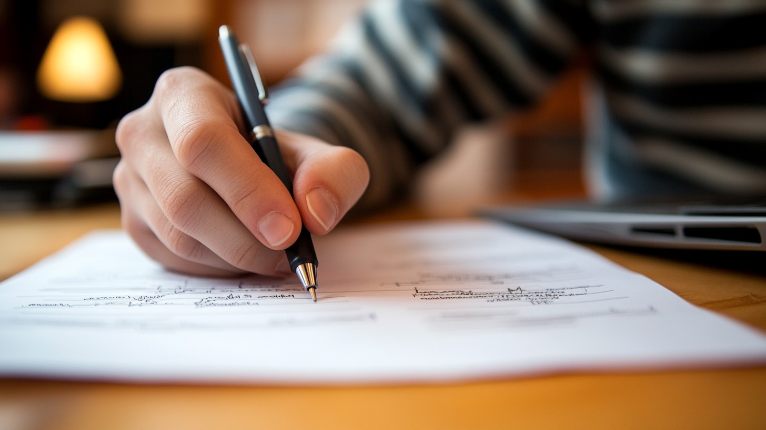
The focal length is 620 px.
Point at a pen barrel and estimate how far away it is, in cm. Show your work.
Pixel: (282, 173)
Edge pixels: (265, 136), (305, 262)
Span in pixels = sqrt((305 - 265)**2 + (262 - 136)**2) = 132 px
True span ~ 5.4 cm
Distance = focal length * true span / span in pixels = 620 * 5.4 / 132 = 25.4 cm
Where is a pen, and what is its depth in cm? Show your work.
Pixel: (266, 143)
Edge pixels: (225, 25), (315, 300)
Span in pixels = sqrt((315 - 225)**2 + (300 - 25)**2) = 289 px
True span ~ 12.8 cm
Distance = focal length * true span / span in pixels = 620 * 12.8 / 289 = 27.5 cm
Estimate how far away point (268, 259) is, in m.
0.258
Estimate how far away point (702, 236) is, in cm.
25.9
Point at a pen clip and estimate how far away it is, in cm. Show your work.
Pixel: (254, 72)
Edge pixels: (242, 43), (266, 102)
Span in pixels = sqrt((266 - 242)**2 + (102 - 43)**2) = 64 px
True span ~ 3.1 cm
Distance = focal length * true span / span in pixels = 620 * 3.1 / 64 = 30.0 cm
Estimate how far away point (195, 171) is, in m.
0.244
